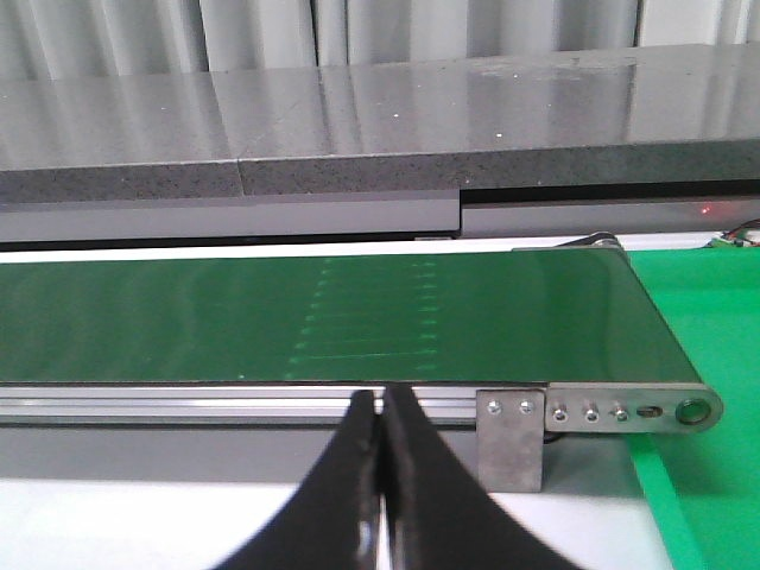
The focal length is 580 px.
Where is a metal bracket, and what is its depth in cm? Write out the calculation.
Location: (511, 415)
Endpoints: (477, 439), (543, 439)
Span in the image = 543 − 477 = 66 px
Physical span ≈ 3.3 cm
Depth = focal length × physical span / span in the image = 580 × 3.3 / 66 = 29.0 cm
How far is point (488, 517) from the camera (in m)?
0.070
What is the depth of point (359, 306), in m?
0.368
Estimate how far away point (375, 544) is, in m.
0.065
